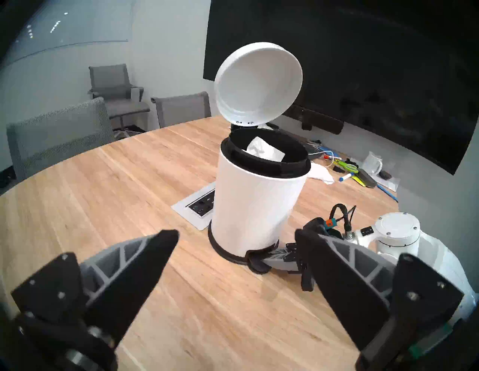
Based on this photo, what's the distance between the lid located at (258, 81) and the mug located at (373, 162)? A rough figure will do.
84 centimeters.
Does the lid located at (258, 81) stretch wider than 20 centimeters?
No.
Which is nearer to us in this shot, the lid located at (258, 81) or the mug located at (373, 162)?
The lid.
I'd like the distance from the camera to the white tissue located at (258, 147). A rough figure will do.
36 centimeters.
